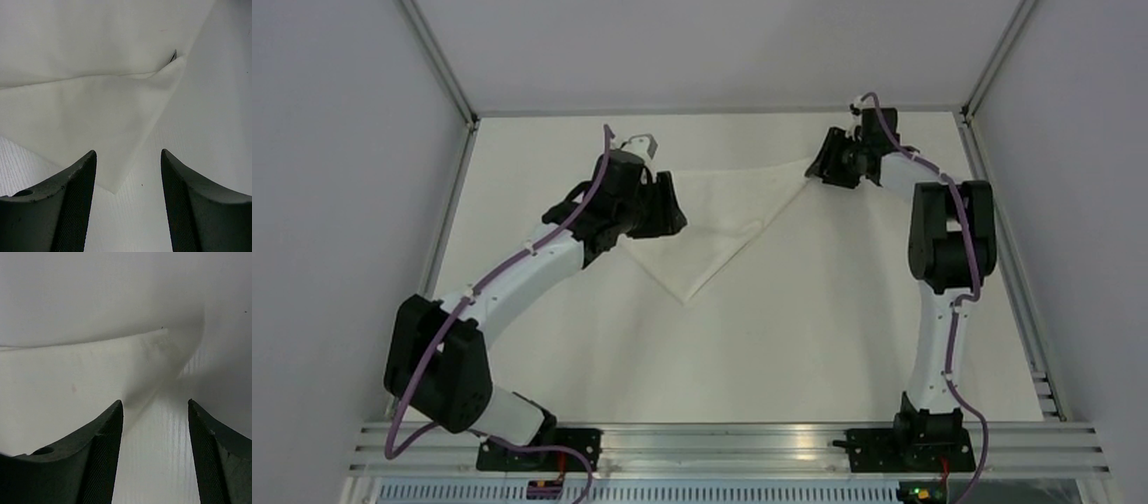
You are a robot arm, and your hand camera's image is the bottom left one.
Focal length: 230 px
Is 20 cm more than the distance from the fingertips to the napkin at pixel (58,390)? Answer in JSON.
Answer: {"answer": true}
